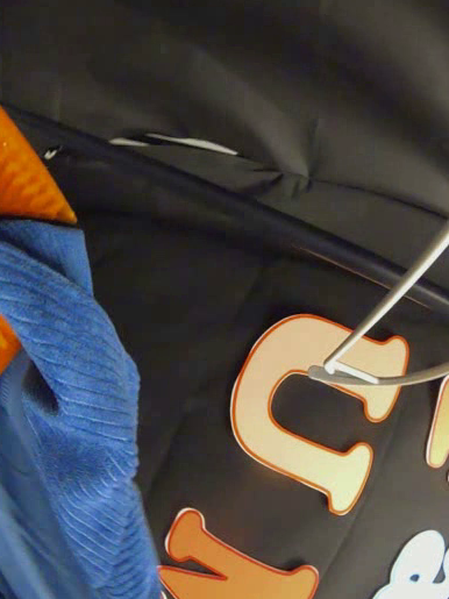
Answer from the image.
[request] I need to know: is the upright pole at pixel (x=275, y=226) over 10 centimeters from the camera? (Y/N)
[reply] Y
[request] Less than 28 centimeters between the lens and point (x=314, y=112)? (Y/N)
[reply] N
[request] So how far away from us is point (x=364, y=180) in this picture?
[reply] 62.6 centimeters
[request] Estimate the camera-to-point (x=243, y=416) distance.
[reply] 61.0 centimeters
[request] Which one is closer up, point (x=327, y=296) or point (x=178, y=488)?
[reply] point (x=178, y=488)
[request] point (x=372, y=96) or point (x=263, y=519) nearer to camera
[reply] point (x=372, y=96)
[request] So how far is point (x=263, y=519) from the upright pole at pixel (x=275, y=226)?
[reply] 51.1 centimeters
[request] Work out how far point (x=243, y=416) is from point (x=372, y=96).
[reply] 55.9 centimeters
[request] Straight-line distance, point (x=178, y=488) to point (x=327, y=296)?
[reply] 47.5 centimeters
